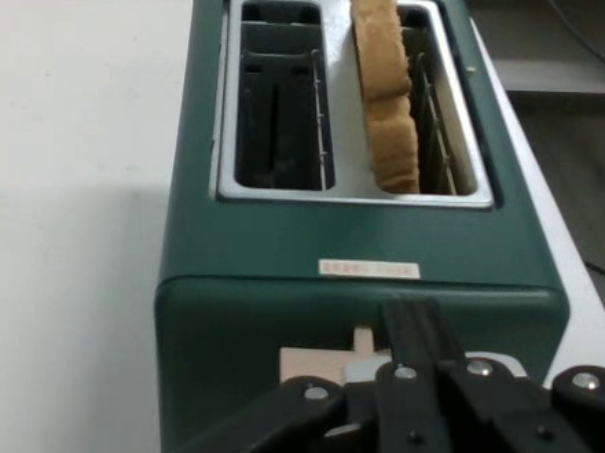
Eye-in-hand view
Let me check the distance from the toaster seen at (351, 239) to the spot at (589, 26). 124.3 centimeters
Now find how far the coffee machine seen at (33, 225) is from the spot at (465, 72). coffee machine not visible
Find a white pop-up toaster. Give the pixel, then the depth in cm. white pop-up toaster not visible
